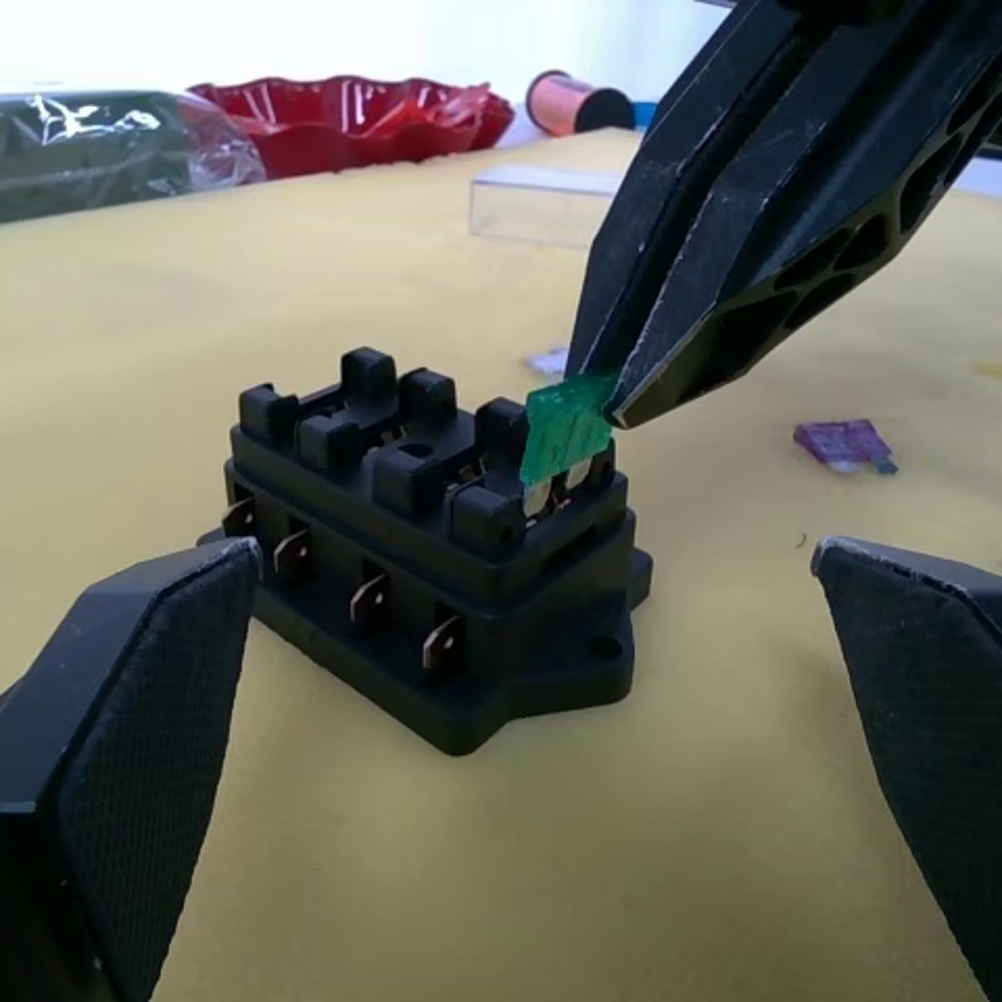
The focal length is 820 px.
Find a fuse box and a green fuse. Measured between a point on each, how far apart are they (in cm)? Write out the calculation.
Fuse box: at (428, 575), depth: about 12.5 cm
Green fuse: at (558, 431), depth: about 11.2 cm
Offset in the image plane: about 2.8 cm
Depth offset = 12.5 - 11.2 = 1.3 cm
Distance = sqrt(offset in the image plane^2 + depth offset^2) = sqrt(2.8^2 + 1.3^2) = 3.1 cm
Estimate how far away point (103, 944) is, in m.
0.062
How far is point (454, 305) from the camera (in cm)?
28.3
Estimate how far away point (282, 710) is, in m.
0.128
